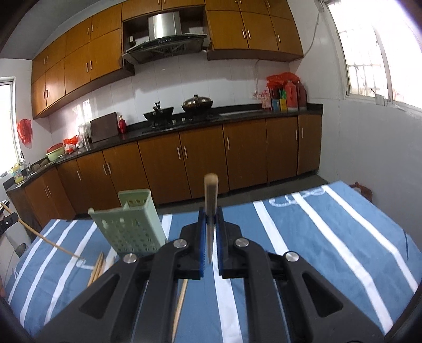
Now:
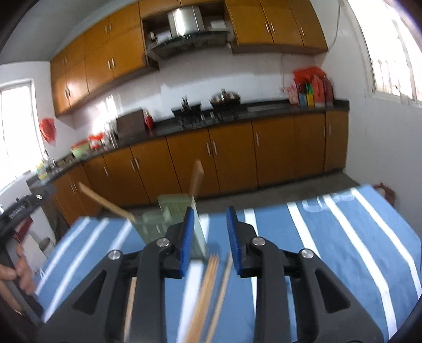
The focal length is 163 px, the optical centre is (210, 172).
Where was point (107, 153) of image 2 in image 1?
[80, 157]
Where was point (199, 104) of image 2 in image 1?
[171, 108]
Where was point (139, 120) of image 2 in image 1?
[112, 124]
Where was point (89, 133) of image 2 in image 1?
[64, 136]
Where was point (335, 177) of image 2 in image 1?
[309, 179]
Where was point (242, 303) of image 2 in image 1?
[205, 300]
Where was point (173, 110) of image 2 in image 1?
[145, 113]
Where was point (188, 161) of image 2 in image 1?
[159, 164]
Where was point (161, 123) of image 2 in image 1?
[133, 126]
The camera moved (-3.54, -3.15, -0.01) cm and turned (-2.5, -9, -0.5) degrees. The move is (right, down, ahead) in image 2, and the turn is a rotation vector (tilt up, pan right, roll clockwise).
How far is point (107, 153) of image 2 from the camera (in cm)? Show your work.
Match in image 1: (80, 157)
Lens distortion: too large to triangulate
Depth ≈ 141.0 cm
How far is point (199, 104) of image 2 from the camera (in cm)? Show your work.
Match in image 1: (171, 108)
Lens distortion: too large to triangulate
Depth ≈ 147.1 cm
